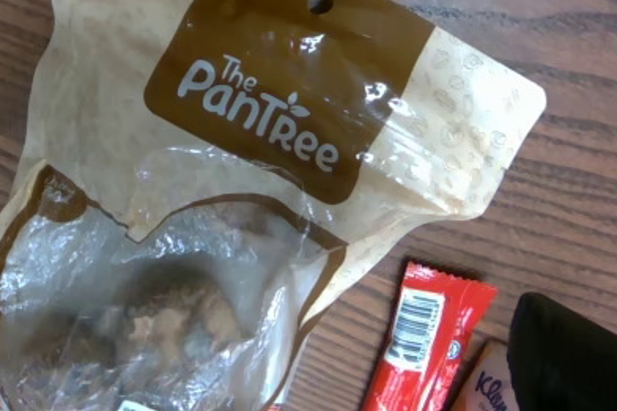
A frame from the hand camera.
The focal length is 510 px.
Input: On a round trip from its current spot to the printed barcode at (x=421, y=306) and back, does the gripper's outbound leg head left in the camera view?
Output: No.
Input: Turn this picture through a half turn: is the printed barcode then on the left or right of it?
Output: Left.
